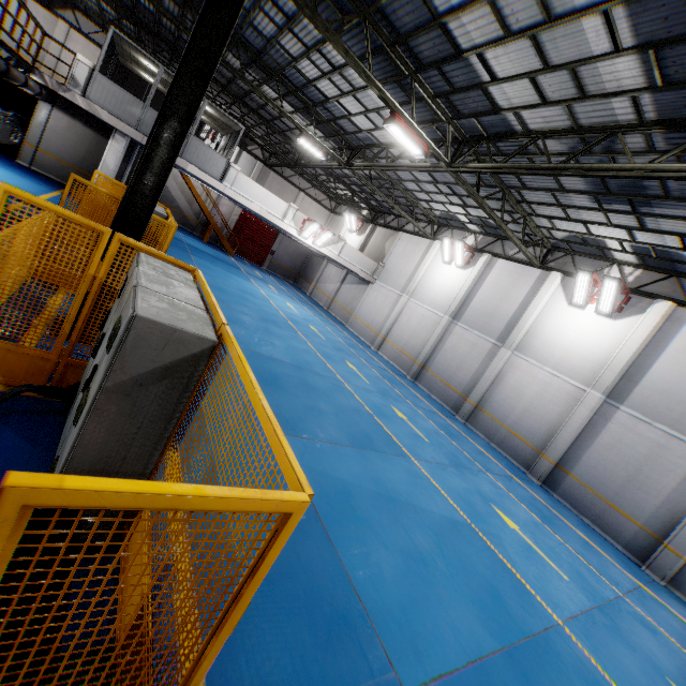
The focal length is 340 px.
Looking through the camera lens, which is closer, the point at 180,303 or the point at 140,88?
the point at 180,303

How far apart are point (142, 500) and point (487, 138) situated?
1286 centimetres

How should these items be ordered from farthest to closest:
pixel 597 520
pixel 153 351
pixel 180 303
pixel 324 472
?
pixel 597 520 > pixel 324 472 > pixel 180 303 > pixel 153 351

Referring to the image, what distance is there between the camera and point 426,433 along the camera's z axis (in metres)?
11.6

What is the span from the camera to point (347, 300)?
27500 millimetres

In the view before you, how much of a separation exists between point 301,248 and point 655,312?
28157mm

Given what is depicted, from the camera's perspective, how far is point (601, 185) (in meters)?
10.1

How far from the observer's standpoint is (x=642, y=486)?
36.6ft

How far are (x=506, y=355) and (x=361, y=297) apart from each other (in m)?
12.4

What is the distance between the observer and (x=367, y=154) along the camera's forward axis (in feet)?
58.7

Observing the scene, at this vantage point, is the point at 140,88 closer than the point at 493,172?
No

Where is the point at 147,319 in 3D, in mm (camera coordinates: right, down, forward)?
(-1376, -162, 2412)

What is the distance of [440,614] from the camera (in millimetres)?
4453

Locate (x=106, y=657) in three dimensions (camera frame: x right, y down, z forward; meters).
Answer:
(-1.67, 2.22, 2.42)

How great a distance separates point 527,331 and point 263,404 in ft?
53.3

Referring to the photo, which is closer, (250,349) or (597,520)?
(250,349)

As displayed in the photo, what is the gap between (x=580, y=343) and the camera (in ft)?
45.4

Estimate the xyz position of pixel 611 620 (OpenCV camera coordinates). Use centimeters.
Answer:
(523, 540, 668)

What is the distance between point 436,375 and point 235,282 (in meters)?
12.0

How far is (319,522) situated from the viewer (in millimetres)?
4844

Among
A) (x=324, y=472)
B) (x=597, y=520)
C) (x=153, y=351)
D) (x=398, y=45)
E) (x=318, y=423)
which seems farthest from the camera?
(x=597, y=520)

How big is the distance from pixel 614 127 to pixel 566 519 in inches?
440

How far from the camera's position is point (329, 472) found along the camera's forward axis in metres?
6.18
